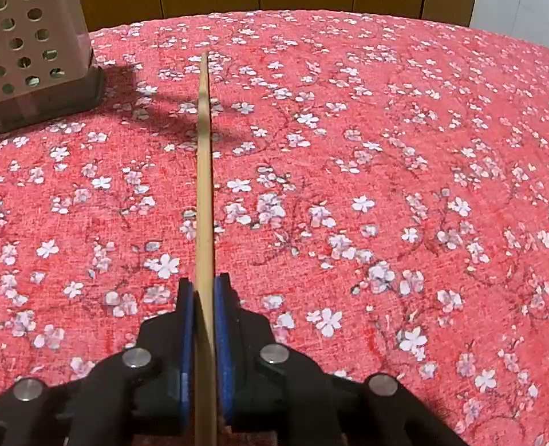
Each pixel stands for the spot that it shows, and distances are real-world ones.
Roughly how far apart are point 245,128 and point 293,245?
0.08 metres

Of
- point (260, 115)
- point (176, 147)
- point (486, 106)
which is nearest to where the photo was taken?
point (176, 147)

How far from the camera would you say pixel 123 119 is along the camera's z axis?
19.3 centimetres

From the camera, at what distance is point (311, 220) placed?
0.512ft

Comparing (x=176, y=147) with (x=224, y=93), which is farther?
(x=224, y=93)

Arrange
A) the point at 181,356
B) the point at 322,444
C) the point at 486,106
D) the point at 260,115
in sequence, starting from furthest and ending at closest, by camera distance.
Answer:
the point at 486,106 → the point at 260,115 → the point at 181,356 → the point at 322,444

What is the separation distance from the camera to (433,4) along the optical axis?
134.4 cm

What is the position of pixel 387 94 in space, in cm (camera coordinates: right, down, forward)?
(8.2, -8.7, 22.5)

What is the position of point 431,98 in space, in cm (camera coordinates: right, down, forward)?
(11.9, -8.7, 22.9)

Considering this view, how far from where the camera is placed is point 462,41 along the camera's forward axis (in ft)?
1.04

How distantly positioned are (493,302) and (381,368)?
65mm

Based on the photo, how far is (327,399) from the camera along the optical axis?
0.07m

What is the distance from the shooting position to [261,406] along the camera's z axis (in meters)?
0.07

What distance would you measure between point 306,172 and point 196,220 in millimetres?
61

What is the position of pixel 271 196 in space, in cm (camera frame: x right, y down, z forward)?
(-0.1, -1.2, 16.2)

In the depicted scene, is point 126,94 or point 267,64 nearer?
point 126,94

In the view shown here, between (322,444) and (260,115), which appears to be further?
(260,115)

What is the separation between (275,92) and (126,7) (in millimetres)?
1212

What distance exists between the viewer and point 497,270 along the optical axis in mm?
145

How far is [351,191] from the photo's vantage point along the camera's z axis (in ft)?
0.55

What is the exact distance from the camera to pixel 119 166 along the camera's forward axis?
16.8 cm

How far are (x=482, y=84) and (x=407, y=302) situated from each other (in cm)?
23.6

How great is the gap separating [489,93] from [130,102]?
289 millimetres
